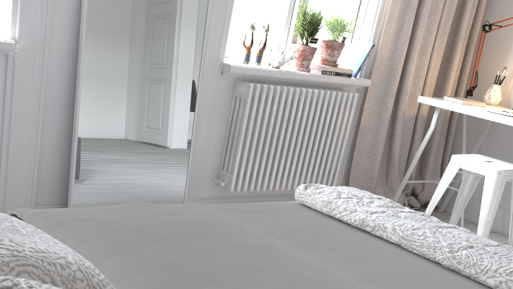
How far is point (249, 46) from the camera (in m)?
3.400
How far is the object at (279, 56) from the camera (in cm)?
353.0
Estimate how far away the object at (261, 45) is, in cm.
344.9
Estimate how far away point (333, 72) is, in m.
3.772
